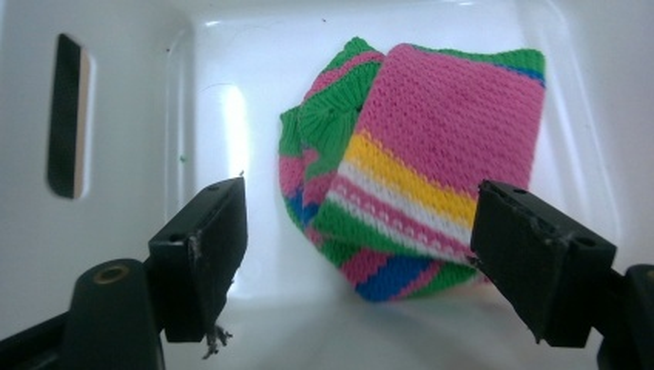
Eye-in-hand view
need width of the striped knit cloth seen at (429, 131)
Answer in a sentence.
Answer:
The span of the striped knit cloth seen at (429, 131) from edge to edge is 13cm.
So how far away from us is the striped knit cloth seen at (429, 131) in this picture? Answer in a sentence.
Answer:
Looking through the camera, the striped knit cloth seen at (429, 131) is about 17cm away.
